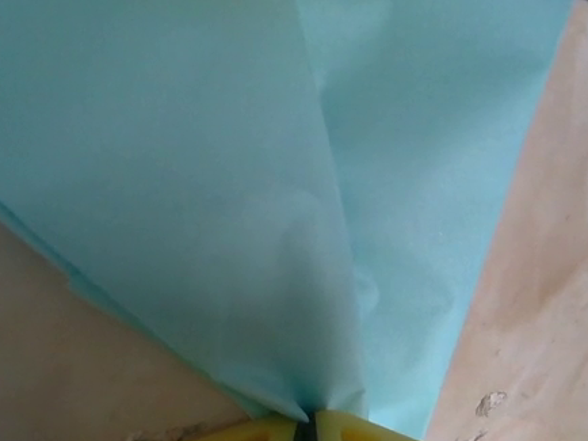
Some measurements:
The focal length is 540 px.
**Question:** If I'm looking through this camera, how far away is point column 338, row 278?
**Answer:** 8.5 centimetres

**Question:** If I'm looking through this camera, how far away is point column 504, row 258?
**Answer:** 10.9 centimetres

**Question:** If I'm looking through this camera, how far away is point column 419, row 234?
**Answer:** 9.3 centimetres

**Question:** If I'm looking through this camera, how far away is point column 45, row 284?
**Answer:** 6.3 centimetres

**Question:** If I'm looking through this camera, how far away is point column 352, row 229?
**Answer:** 8.5 centimetres

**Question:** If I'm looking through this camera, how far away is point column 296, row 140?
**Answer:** 7.4 centimetres

